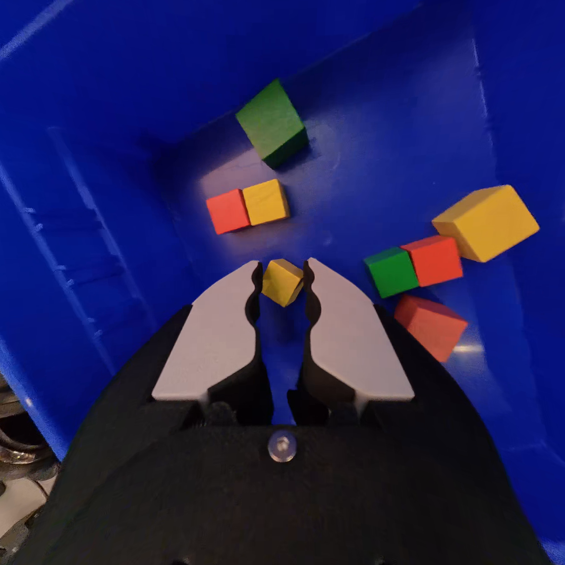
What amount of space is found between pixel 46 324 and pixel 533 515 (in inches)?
10.06

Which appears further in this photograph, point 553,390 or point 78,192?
point 553,390

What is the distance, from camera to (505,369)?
147 millimetres

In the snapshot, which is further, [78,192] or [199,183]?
[199,183]

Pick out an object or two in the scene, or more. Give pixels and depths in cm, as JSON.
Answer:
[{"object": "blue bin", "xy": [91, 91], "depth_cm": 9.4}, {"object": "large yellow cube", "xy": [486, 223], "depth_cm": 10.6}, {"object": "small yellow cube", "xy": [282, 282], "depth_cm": 13.4}]

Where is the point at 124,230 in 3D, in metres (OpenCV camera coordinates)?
(-0.084, -0.028, 0.126)

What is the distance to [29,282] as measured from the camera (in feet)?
0.282

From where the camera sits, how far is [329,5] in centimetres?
9.5

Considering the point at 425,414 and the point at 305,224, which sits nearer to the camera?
the point at 425,414

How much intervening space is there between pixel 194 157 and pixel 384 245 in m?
0.128

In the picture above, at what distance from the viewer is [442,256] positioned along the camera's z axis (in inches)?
4.63

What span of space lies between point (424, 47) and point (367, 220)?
82 millimetres

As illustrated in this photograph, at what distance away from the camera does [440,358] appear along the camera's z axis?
126 millimetres

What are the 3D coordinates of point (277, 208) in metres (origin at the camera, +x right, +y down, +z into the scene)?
(-0.002, -0.040, 0.127)

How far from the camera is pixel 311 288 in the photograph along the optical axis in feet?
0.332

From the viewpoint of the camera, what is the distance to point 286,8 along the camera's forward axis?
0.294 ft

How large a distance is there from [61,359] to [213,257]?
0.308 ft

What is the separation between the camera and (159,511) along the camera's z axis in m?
0.041
